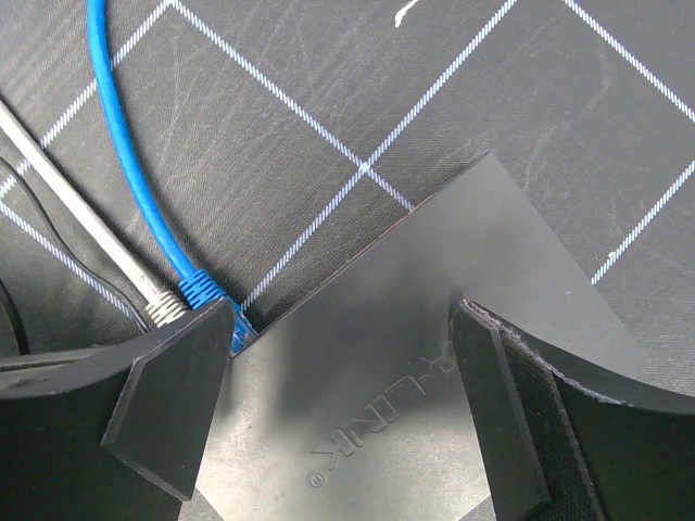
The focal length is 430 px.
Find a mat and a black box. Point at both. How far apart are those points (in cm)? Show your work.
Mat: pixel (327, 88), depth ≈ 17.1 cm
Black box: pixel (434, 250), depth ≈ 14.5 cm
Gap in the image plane ≈ 7.6 cm
Depth gap = 17.1 - 14.5 = 2.6 cm
Distance = √(gap in the image plane² + depth gap²) = √(7.6² + 2.6²) = 8.0 cm
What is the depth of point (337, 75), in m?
0.17
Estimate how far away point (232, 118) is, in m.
0.17
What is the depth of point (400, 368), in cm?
14.6
